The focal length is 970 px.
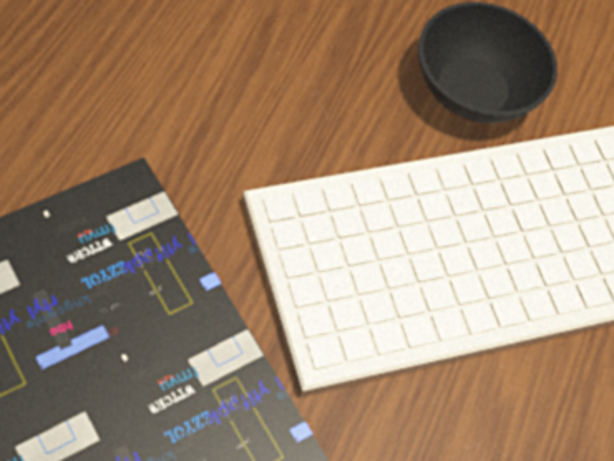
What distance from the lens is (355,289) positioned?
1.856 feet

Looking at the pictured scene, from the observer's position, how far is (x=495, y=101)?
66.1 centimetres

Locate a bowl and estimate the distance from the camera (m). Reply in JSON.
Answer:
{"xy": [487, 62], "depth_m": 0.676}

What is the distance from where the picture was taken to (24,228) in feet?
1.754

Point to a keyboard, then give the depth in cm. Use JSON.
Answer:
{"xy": [521, 244], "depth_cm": 59.4}

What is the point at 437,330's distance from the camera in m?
0.559

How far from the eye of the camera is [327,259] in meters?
0.569

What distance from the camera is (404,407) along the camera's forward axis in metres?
0.551

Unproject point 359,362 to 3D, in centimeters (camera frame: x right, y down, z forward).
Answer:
(2.9, 7.4, 54.4)

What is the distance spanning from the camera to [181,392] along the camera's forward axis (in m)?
0.504

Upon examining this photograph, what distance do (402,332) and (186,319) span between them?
12.5cm

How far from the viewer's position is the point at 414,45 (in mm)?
679

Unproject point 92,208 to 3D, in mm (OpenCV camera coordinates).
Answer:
(-123, -13, 547)

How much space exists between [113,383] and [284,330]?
4.06 inches
